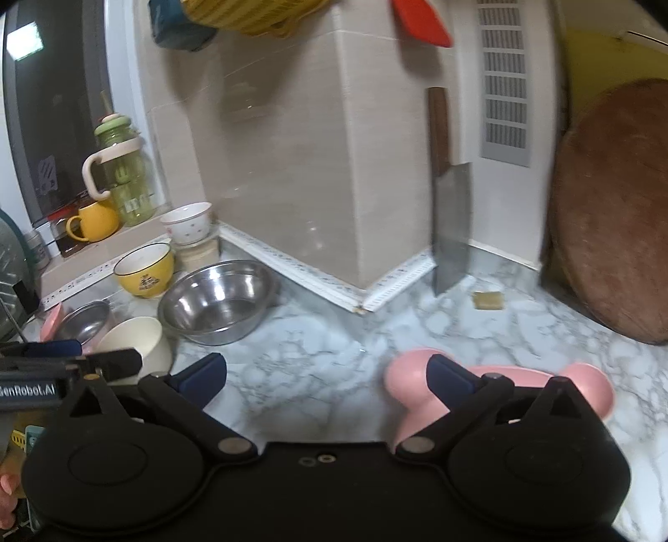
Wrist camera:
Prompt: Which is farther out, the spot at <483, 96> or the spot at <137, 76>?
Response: the spot at <137, 76>

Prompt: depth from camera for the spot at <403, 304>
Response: 16.4 in

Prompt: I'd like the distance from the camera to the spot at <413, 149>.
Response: 13.3 in

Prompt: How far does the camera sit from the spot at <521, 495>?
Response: 1.4 in

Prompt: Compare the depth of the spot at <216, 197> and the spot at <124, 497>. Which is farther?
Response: the spot at <216, 197>

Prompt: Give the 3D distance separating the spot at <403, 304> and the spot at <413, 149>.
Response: 8.0 in

